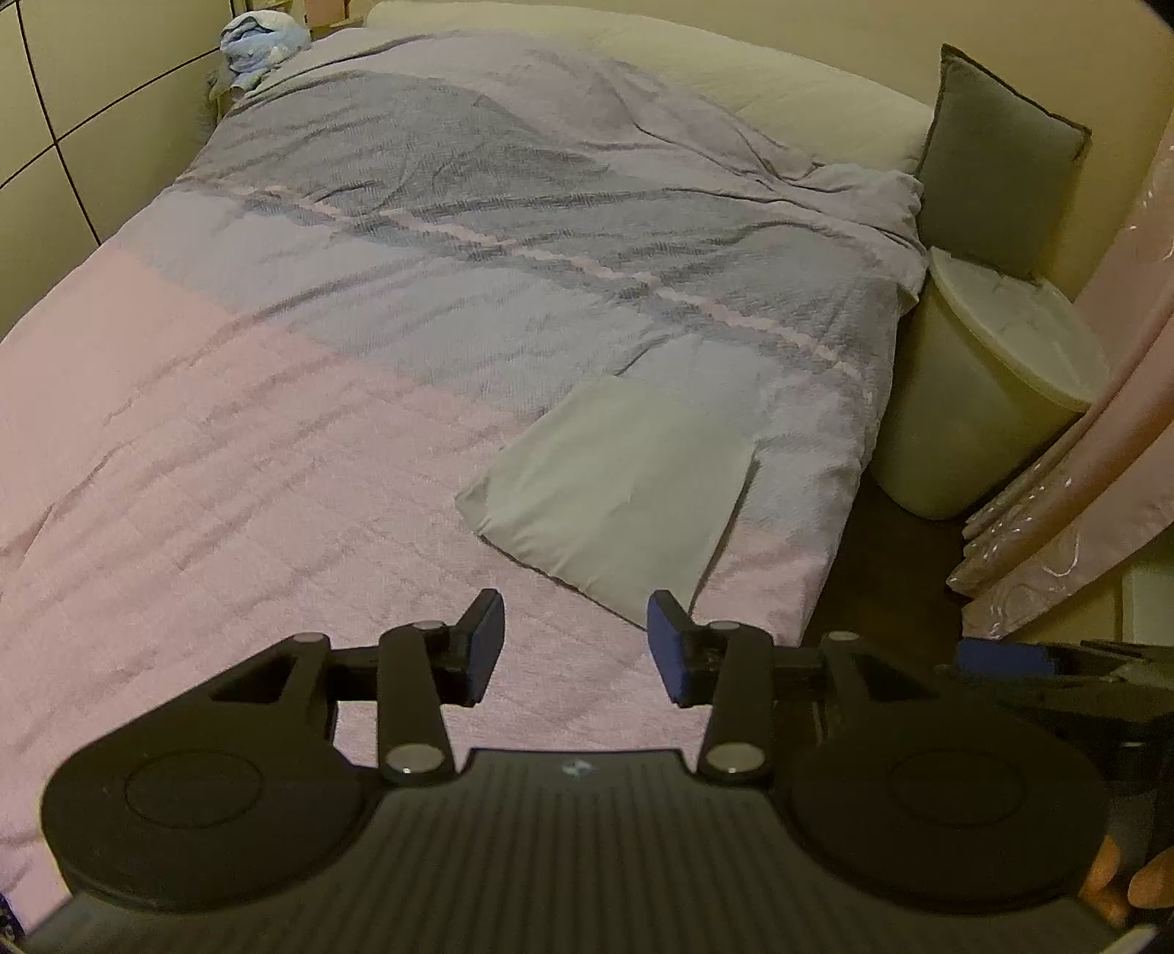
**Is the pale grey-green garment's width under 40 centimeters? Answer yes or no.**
yes

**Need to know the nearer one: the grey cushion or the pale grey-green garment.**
the pale grey-green garment

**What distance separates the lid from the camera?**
about 75.4 centimeters

